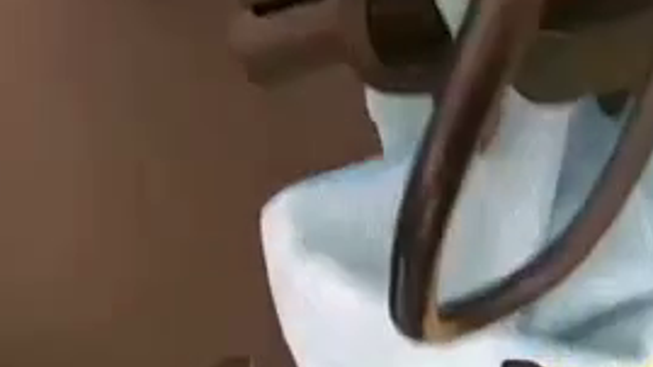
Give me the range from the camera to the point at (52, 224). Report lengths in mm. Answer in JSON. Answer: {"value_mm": 384}
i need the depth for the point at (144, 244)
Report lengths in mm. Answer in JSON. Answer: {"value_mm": 363}
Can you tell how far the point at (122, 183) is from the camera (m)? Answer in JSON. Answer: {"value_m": 0.374}
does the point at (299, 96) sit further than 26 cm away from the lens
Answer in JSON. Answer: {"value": true}
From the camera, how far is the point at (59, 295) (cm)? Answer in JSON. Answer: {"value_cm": 37.5}
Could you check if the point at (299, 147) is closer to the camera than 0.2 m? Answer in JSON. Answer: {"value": false}
